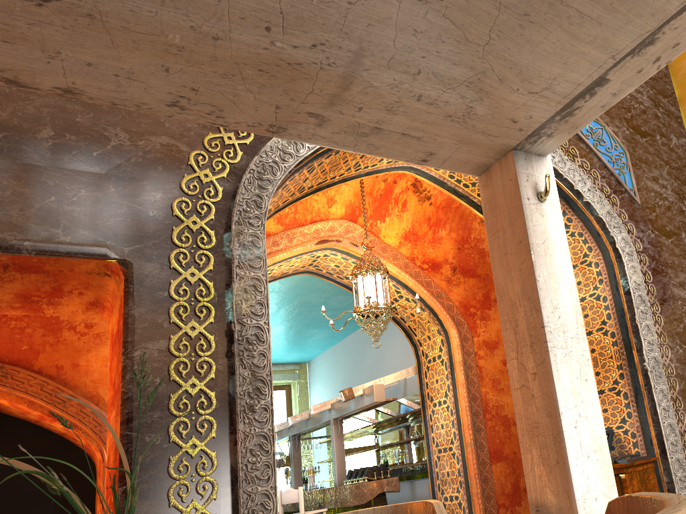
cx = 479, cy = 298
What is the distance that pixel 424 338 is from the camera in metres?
8.97

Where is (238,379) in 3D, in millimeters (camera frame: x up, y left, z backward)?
(-484, 1430, -3394)

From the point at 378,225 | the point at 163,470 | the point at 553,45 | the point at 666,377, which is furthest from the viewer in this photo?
the point at 378,225

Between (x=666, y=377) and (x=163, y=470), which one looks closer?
(x=163, y=470)

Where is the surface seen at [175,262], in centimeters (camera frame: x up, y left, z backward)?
(22, 186, -348)

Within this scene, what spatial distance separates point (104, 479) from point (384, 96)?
18.1 feet

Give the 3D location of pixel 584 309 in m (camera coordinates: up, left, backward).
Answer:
(-0.13, -1.15, -6.30)

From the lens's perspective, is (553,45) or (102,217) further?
(102,217)

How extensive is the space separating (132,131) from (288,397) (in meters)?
12.0

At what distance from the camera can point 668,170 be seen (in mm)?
7153

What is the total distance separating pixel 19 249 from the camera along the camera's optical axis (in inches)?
120

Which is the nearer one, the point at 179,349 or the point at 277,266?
the point at 179,349

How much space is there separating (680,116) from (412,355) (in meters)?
5.97

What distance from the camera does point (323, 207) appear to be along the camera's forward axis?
24.8 ft

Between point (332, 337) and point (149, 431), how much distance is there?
9.86 meters

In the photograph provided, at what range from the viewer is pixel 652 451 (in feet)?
18.0

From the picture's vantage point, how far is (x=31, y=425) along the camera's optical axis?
599cm

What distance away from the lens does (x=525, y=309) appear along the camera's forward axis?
2.20m

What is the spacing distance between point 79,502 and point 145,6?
116cm

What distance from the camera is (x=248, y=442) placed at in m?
3.31

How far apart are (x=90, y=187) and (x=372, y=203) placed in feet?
15.4

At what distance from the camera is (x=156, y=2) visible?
1.40 meters

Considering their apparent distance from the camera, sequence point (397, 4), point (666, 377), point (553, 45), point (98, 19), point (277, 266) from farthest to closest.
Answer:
point (277, 266), point (666, 377), point (553, 45), point (397, 4), point (98, 19)
